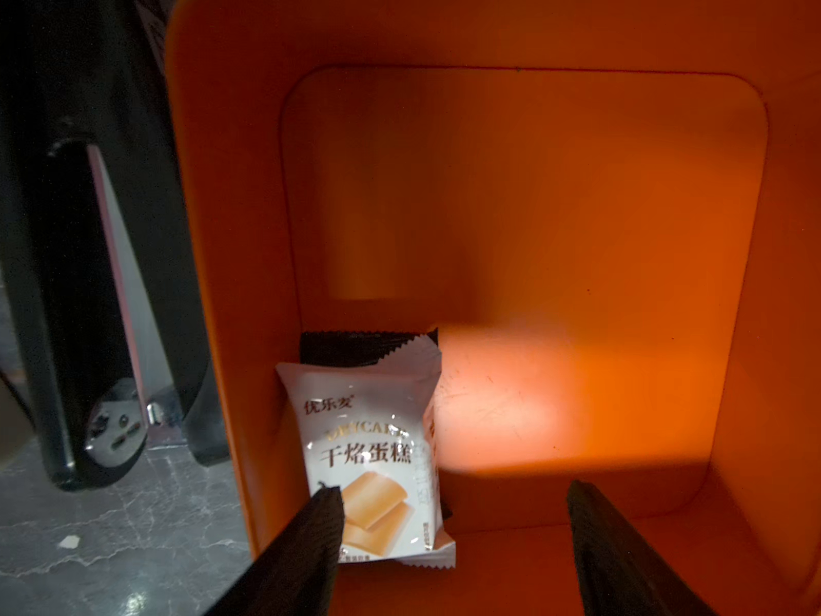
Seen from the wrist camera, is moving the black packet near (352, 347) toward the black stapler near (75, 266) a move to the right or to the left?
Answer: left
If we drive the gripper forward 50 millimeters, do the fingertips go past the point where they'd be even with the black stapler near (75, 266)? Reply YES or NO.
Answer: YES
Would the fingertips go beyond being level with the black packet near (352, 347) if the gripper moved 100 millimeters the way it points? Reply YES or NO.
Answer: YES
